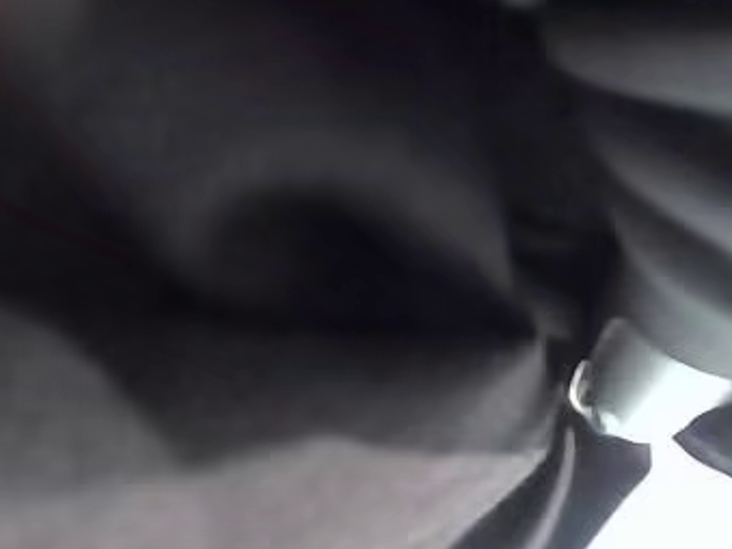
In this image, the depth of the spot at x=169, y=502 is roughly 5.8 cm.
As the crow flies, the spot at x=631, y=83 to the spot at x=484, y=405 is 4.3 cm.
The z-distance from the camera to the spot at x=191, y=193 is 6.6 cm.
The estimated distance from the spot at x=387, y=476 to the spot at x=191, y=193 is 3.6 cm.
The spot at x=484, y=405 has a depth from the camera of 8.2 cm.
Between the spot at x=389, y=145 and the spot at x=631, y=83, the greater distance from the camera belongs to the spot at x=389, y=145.
